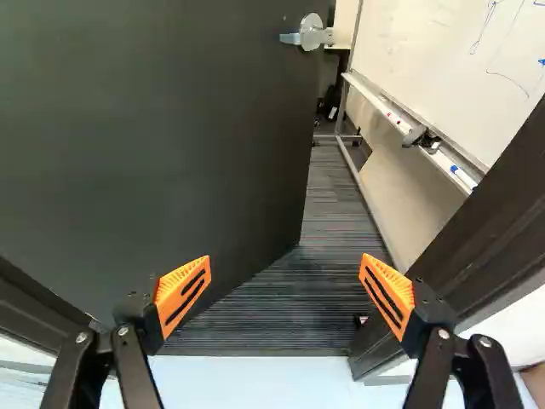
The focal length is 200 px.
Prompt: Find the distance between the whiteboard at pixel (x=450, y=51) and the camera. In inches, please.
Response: 28.3

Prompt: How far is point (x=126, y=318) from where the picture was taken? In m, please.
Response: 0.104

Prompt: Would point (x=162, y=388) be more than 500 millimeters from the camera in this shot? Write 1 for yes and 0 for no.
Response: 1

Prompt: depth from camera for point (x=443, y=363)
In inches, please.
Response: 3.5

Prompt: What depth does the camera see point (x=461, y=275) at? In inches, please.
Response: 13.7

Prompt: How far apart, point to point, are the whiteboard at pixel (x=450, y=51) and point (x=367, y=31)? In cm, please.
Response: 99.1

